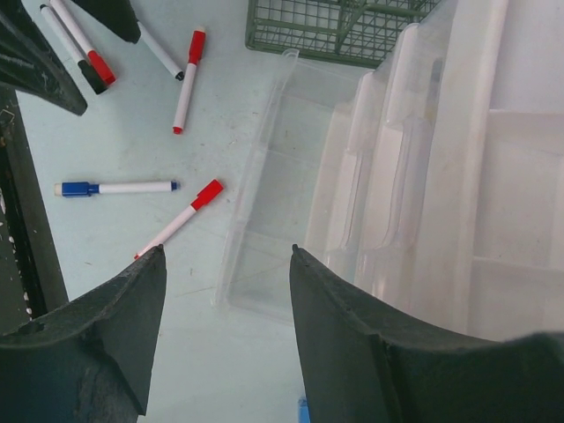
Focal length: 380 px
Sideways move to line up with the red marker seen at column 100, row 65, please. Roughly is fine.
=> Laterally, the red marker seen at column 100, row 65 lies away from the gripper tips by 12 centimeters to the left.
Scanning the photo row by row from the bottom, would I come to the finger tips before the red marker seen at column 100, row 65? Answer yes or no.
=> Yes.
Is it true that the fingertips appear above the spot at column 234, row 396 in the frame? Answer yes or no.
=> Yes.
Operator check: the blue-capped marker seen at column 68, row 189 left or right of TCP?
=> Measured against the claw, the blue-capped marker seen at column 68, row 189 lies left.
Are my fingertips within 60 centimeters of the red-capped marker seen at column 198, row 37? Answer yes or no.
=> yes
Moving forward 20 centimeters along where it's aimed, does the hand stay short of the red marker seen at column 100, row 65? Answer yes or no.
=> yes
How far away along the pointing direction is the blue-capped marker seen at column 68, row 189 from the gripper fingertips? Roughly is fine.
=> Along where the gripper points, the separation between its tips and the blue-capped marker seen at column 68, row 189 is 15 centimeters.
